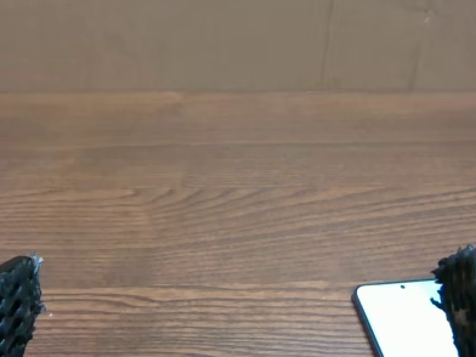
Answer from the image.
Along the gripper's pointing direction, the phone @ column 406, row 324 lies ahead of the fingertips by 11.5 centimeters.
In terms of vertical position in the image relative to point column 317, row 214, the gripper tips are further down.
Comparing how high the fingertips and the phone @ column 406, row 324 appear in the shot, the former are higher.
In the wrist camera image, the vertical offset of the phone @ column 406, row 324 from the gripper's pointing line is 16.0 centimeters down.
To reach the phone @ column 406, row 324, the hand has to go right.
